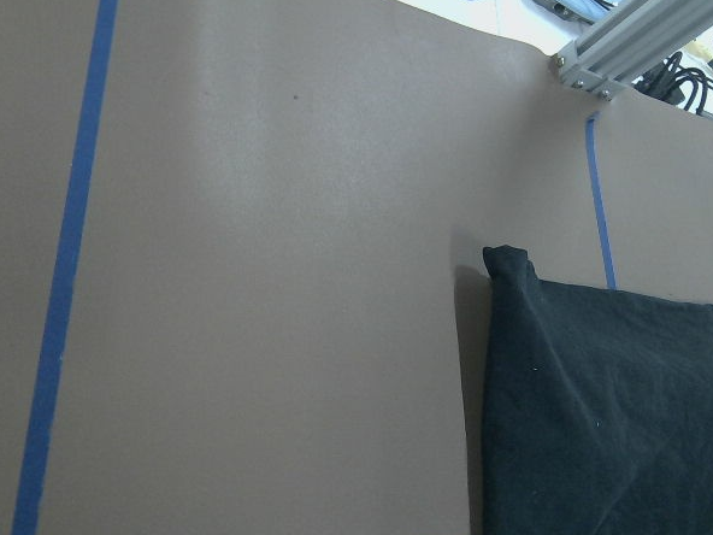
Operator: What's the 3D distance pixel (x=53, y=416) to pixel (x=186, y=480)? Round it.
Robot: 7 cm or so.
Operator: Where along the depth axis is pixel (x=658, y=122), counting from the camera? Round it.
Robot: Pixel (x=658, y=122) sits about 56 cm away.
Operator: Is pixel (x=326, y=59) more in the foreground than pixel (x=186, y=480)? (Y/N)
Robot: N
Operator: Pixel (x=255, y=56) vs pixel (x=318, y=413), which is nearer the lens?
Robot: Pixel (x=318, y=413), it seems.
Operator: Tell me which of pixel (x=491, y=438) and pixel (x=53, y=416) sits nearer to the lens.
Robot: The nearer one is pixel (x=53, y=416).
